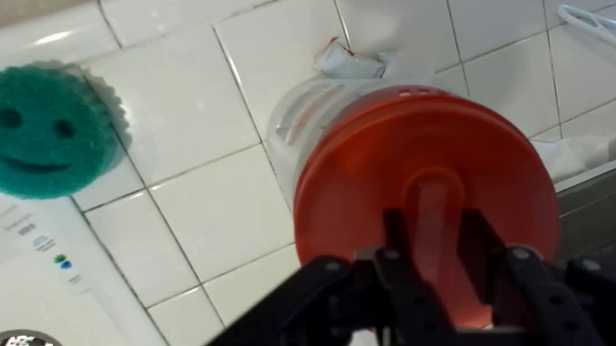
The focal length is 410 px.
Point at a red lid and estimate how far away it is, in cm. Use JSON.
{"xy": [419, 153], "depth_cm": 16.5}
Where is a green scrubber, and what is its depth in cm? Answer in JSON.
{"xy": [58, 143], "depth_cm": 30.9}
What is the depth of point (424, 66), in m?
0.421
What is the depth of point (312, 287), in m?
0.109
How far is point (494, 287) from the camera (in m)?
0.134
